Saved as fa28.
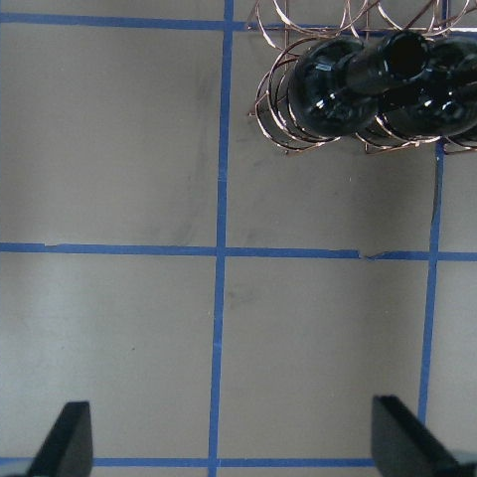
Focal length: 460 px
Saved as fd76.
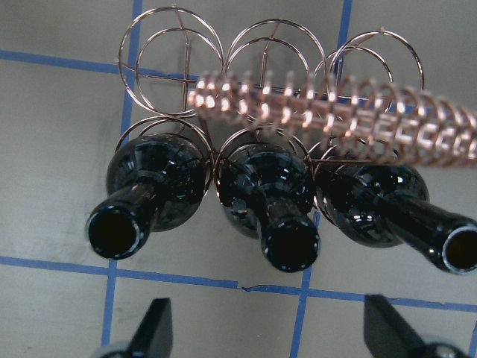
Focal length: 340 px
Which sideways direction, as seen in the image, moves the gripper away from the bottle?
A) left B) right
B)
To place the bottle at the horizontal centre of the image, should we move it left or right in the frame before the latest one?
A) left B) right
A)
